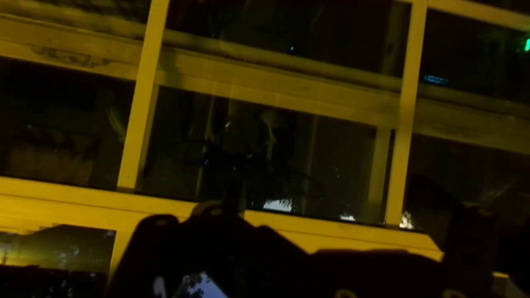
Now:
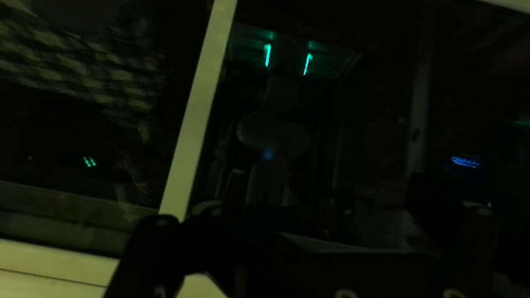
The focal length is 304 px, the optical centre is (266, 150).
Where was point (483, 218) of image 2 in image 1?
on the gripper
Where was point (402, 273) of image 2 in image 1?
on the gripper
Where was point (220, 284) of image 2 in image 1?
on the gripper
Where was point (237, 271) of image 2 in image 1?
on the gripper
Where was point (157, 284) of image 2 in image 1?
on the gripper
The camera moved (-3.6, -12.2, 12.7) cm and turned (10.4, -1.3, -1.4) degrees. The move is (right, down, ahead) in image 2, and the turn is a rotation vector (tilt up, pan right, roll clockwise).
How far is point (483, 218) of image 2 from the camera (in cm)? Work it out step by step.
Match in image 1: it moves with the camera, so can't triangulate
Depth ≈ 11.2 cm
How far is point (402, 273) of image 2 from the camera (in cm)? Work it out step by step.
Match in image 1: it moves with the camera, so can't triangulate
Depth ≈ 8.8 cm
